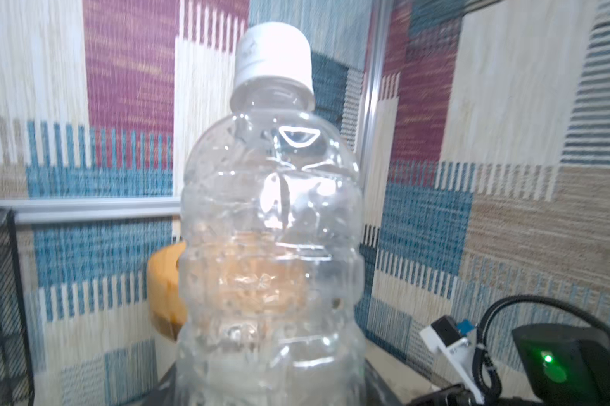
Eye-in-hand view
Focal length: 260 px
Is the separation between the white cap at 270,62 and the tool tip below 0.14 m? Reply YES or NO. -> YES
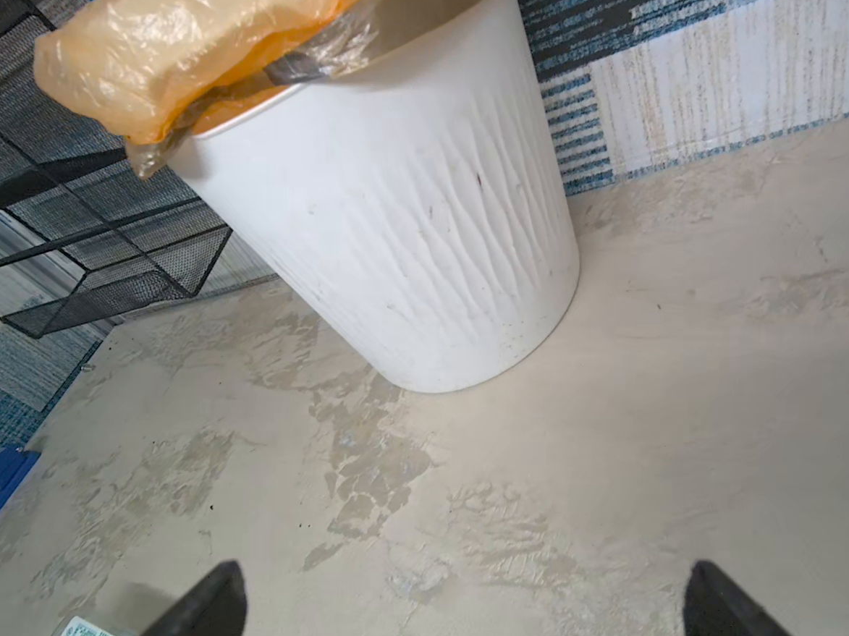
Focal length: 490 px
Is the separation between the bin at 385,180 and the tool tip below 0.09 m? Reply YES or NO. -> NO
